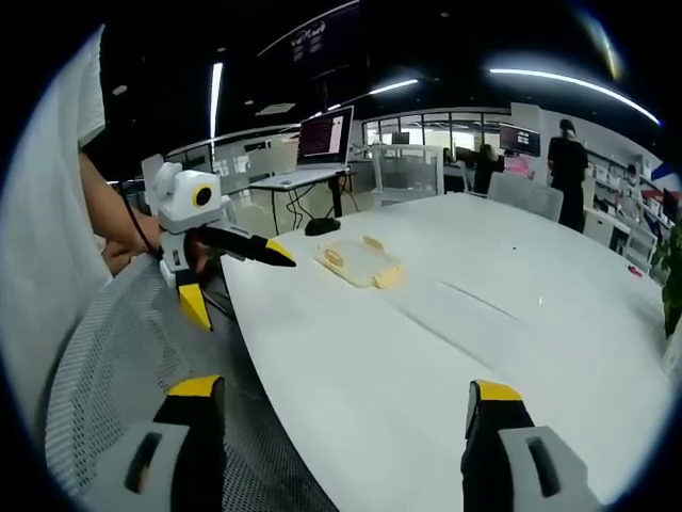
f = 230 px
Estimate how far from the lens point <366, 123> is. Use cm. Digits only. 511
Estimate how far from the lens point <373, 252> is. Use cm. Digits only. 46
Estimate how far from the lens point <419, 170> is. Use cm. Digits only. 123
Estimate how far from the lens point <406, 141> is. Use cm. Digits only. 412
Estimate how far from the lens point <275, 320> is. Use cm. Digits only. 31
Estimate how far from the lens point <301, 283> is. Use cm. Digits only. 40
How far away from the viewer does point <437, 189> sit in cm? Digits only. 126
